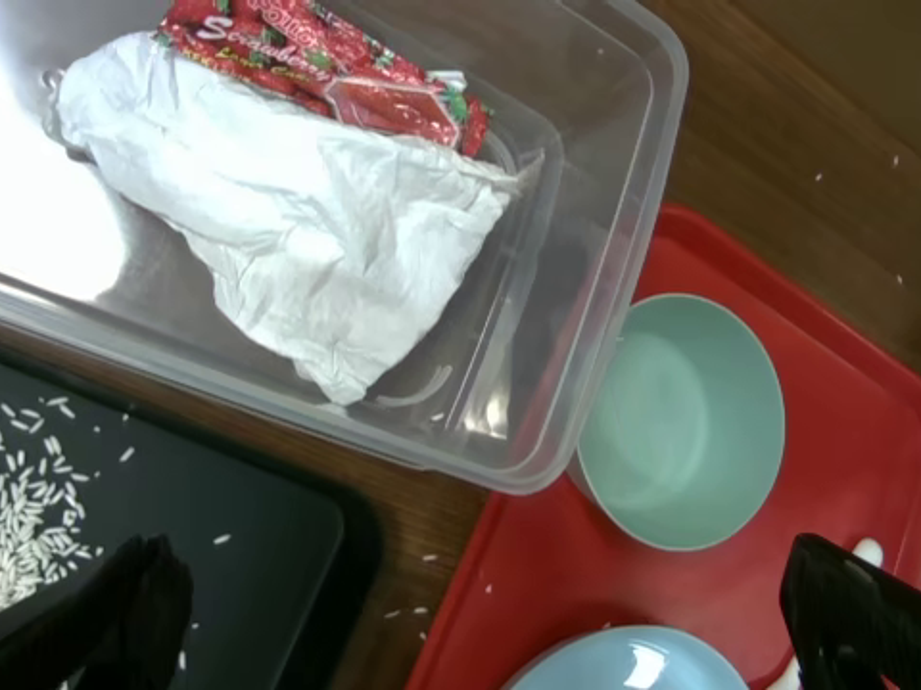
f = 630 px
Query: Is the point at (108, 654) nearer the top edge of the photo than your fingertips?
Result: No.
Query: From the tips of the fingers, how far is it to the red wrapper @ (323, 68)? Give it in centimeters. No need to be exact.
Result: 24 centimeters.
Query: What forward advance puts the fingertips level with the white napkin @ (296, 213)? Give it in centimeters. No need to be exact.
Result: 18 centimeters.
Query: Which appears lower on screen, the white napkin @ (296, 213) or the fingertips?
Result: In the 2D image, the fingertips appear lower than the white napkin @ (296, 213).
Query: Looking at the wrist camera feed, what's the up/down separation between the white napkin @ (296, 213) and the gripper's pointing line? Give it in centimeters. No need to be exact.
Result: 1 centimeter up.
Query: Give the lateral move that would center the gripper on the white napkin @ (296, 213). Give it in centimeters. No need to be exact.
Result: 8 centimeters left.
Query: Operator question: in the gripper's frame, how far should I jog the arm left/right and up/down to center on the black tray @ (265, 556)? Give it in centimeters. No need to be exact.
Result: You'd move 9 centimeters left and 12 centimeters down.
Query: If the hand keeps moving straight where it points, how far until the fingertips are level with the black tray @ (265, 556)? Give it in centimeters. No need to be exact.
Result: 13 centimeters.
